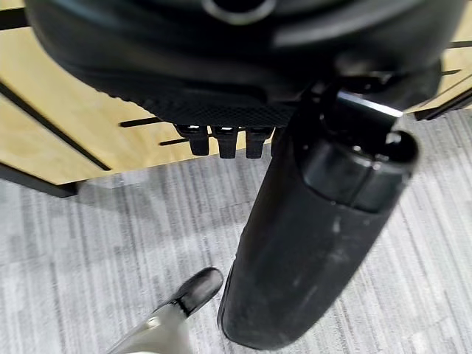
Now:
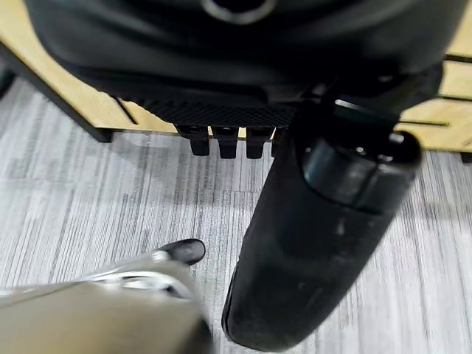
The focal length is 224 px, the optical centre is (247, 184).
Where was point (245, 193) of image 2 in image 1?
[242, 205]
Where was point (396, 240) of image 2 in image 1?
hidden
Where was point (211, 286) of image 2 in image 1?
hidden
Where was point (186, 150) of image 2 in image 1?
[167, 178]
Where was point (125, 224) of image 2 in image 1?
[129, 279]
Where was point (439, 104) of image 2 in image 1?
hidden
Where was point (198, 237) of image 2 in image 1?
[211, 264]
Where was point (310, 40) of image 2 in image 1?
on the gripper
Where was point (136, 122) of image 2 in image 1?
[108, 168]
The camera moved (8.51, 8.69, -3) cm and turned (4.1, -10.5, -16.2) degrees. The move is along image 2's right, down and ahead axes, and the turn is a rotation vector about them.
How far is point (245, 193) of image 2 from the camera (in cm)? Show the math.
Match in image 1: (242, 205)
Lens distortion: small
With the camera's turn undone = (242, 205) rotated by (-4.1, 10.5, 16.2) degrees = (275, 225)
Disparity in y = 225 - 193 = 32 px
Pixels from centre = 225 - 184 = 41 px
Depth = (focal length * move down - pixels from centre * move ahead) / disparity = (224 * 8.69 - 41 * (-3)) / 32 = (1946.56 - (-123)) / 32 = 2069.56 / 32 = 64.7 cm
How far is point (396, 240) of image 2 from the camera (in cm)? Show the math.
Match in image 1: hidden, so can't triangulate
Estimated depth ~ 65.5 cm
